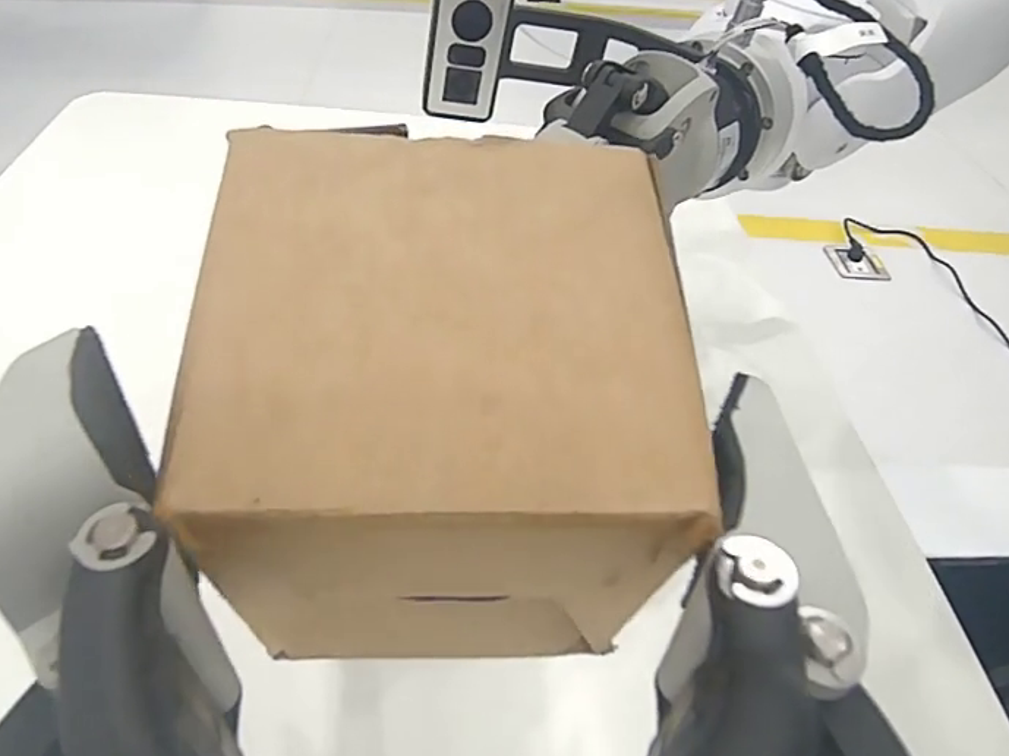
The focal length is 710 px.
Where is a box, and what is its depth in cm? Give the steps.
Position in the image: (438, 427)
Endpoints: (175, 394), (700, 394)
Apparent span = 700 - 175 = 525 px
Actual span ≈ 7.7 cm
Depth = focal length * actual span / apparent span = 710 * 7.7 / 525 = 10.4 cm
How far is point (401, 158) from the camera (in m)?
0.129
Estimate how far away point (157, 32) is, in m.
2.478
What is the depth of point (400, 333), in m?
0.109
